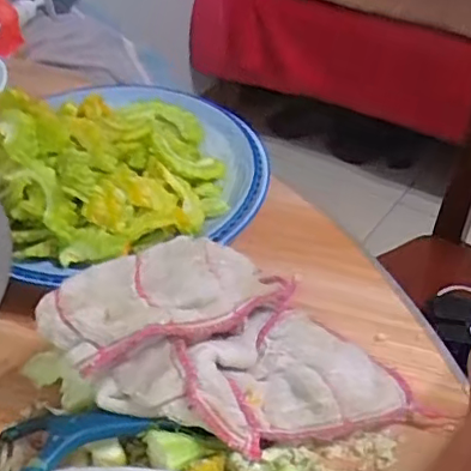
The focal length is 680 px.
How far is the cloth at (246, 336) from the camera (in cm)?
39.4
